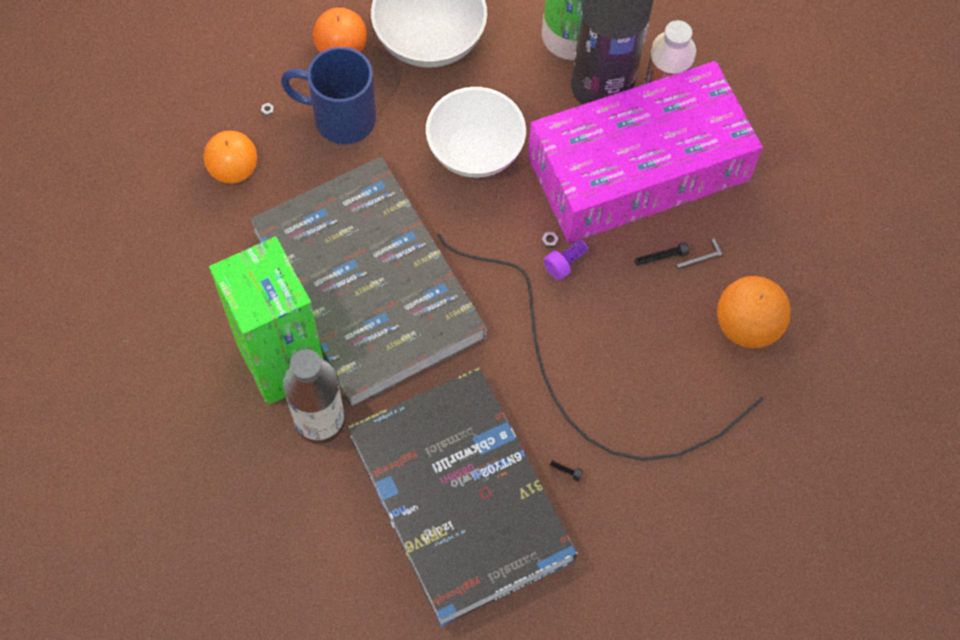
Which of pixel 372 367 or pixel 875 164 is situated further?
pixel 875 164

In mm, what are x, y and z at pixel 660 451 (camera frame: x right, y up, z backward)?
(194, -141, -1514)

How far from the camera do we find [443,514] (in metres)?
1.445

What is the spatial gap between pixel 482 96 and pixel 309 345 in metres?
0.394

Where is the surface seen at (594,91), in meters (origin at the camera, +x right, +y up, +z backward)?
(0.134, 0.267, -1.645)

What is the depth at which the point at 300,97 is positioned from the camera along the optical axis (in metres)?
1.647

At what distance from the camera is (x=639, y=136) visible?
1580mm

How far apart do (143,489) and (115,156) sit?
408 mm

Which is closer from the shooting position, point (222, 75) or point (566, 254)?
point (566, 254)

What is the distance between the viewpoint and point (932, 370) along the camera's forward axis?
1.558 m

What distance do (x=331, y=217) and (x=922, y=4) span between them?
78.8 cm

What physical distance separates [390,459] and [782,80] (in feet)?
2.216

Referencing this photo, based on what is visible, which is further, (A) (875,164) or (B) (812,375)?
(A) (875,164)

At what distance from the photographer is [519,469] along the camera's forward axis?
1.466 metres

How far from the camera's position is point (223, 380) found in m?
1.536

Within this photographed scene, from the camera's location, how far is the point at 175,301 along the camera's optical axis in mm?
1572

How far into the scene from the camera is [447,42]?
1711 mm
